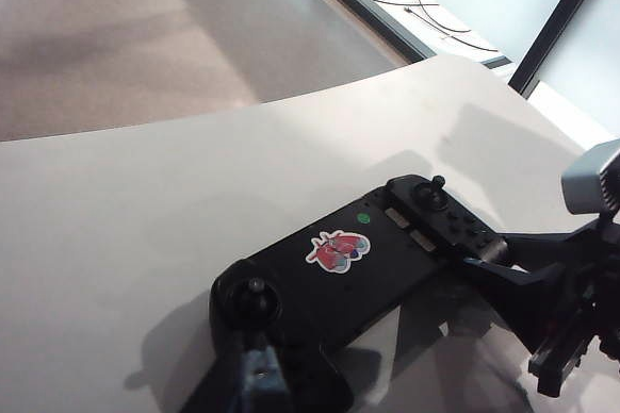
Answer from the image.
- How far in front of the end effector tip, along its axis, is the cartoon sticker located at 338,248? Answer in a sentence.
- The forward distance from the fingertips along the gripper's pointing direction to the cartoon sticker located at 338,248 is 20.7 cm.
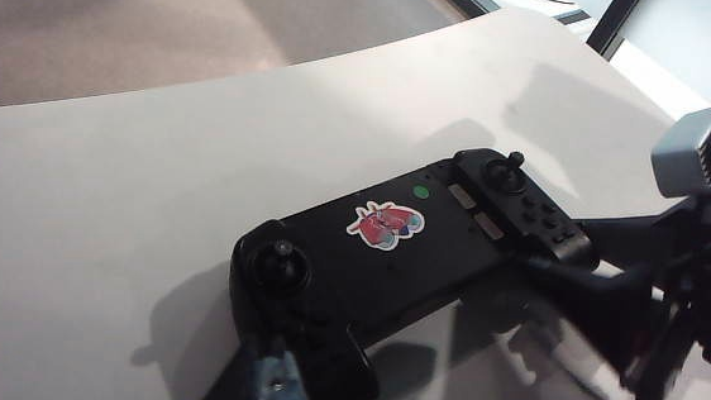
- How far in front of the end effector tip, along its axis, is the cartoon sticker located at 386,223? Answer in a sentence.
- The forward distance from the fingertips along the gripper's pointing direction to the cartoon sticker located at 386,223 is 21.7 cm.
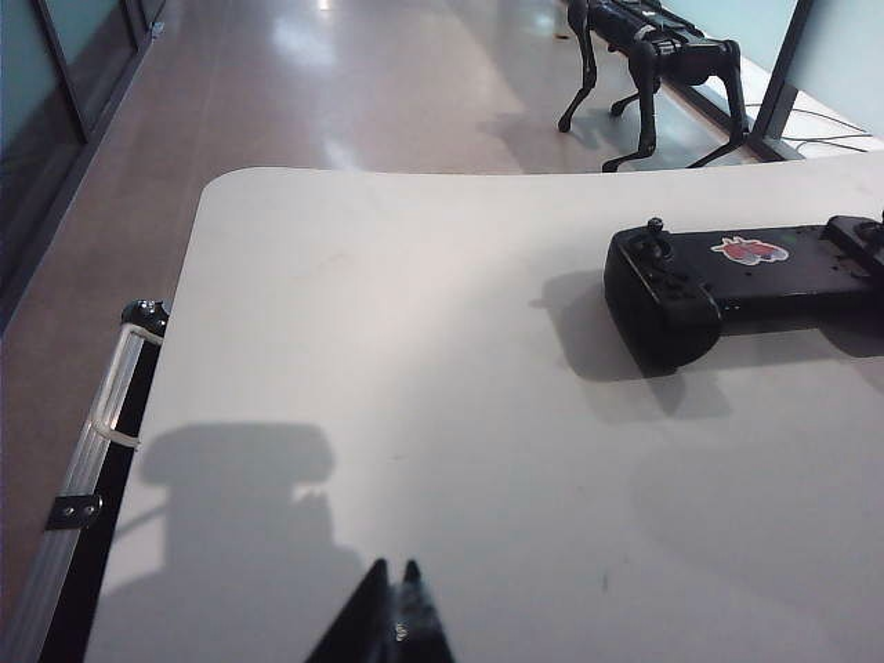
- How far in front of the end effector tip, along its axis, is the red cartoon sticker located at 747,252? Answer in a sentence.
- The forward distance from the fingertips along the gripper's pointing direction to the red cartoon sticker located at 747,252 is 33.7 cm.
